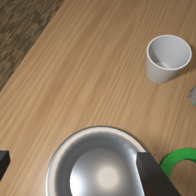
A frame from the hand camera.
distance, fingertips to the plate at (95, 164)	11.2 inches.
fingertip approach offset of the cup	13.7 inches.
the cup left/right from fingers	7.3 inches right.
